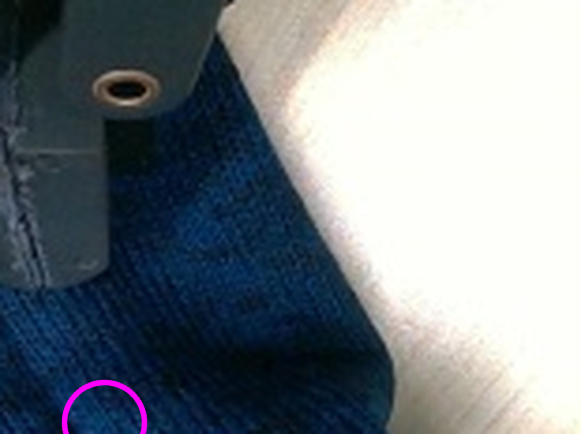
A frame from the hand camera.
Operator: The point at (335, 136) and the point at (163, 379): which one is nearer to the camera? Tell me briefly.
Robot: The point at (163, 379) is closer.
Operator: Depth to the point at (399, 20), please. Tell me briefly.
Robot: 109 mm.
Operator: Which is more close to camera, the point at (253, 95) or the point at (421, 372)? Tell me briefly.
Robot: Going with the point at (253, 95).
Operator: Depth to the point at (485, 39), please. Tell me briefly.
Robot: It's roughly 110 mm from the lens.
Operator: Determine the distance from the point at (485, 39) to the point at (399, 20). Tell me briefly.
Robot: My estimate is 11 mm.
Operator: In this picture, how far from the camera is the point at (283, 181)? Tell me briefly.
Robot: 97 mm.
